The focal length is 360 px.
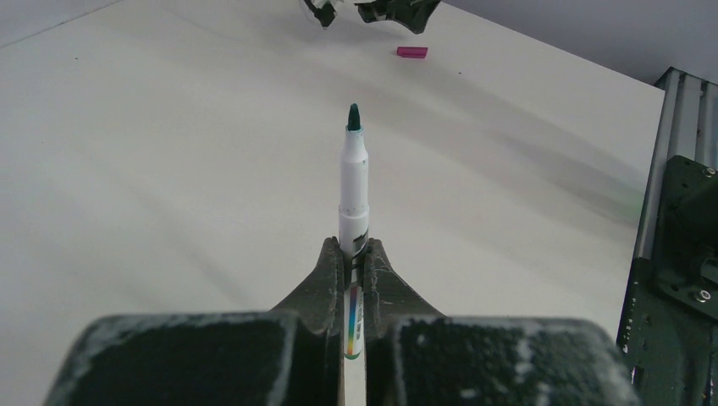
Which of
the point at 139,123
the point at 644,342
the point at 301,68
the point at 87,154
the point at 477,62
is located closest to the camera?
the point at 644,342

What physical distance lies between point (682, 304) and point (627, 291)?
0.132 ft

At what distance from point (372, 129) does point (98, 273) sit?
11.13 inches

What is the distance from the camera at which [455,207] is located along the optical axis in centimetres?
35.2

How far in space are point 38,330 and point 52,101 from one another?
25.2cm

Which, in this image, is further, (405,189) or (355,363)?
(405,189)

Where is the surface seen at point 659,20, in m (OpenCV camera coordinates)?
(0.421, -0.259, 0.509)

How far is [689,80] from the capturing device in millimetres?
523

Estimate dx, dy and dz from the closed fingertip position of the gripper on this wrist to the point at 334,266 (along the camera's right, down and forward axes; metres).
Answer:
(-0.006, 0.001, -0.038)

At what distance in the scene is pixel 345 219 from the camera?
12.0cm

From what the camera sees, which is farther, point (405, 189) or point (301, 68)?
point (301, 68)

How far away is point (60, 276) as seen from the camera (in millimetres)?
275

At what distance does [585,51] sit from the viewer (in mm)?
576

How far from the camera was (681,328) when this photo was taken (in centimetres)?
29.9

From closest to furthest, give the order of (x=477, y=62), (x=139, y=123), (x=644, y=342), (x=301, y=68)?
(x=644, y=342) → (x=139, y=123) → (x=301, y=68) → (x=477, y=62)

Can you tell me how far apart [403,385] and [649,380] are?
0.344m

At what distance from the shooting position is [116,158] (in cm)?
34.4

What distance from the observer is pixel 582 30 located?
1.838 feet

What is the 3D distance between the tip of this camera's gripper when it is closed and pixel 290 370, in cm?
11.4

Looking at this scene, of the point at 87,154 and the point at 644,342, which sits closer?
the point at 644,342

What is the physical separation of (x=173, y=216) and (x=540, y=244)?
0.332 metres

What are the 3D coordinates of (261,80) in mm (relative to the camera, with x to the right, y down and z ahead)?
(-118, -146, 430)

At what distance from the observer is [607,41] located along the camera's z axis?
0.554m

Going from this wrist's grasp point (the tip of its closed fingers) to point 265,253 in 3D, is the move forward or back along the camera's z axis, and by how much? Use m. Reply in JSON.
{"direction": "forward", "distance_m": 0.155}

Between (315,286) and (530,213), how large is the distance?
31.6 centimetres

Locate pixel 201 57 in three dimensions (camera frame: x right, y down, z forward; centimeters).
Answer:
(-19.6, -18.0, 44.4)

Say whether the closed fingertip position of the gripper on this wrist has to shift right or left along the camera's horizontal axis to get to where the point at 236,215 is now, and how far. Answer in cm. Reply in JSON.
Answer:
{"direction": "left", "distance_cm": 10.8}
